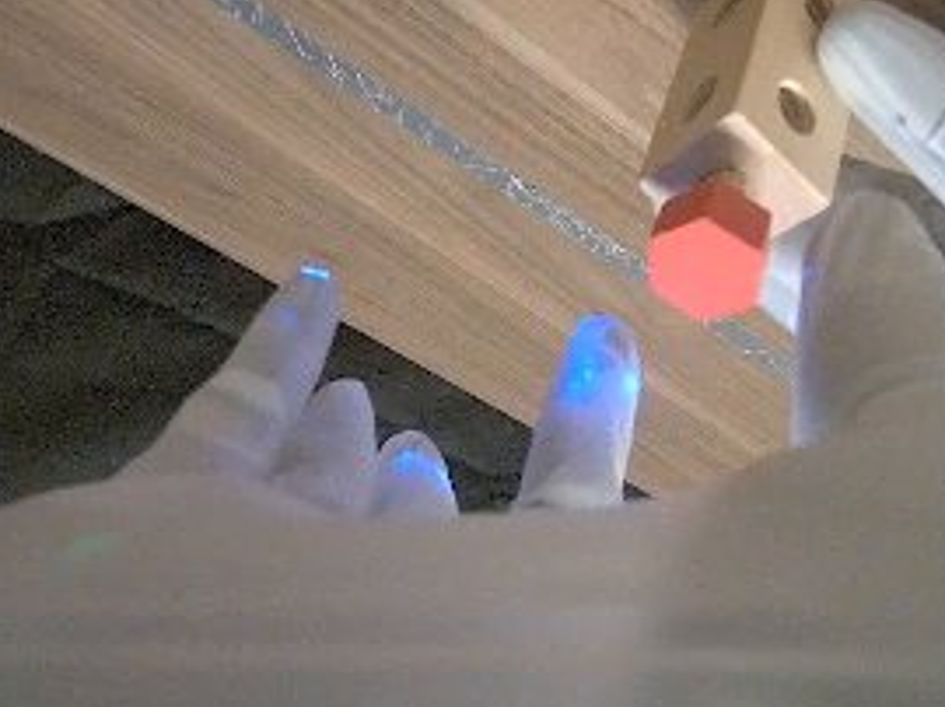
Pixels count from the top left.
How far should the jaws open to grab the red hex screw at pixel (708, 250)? 22 mm
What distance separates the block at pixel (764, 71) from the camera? 148 mm
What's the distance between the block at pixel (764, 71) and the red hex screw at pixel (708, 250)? 33 mm
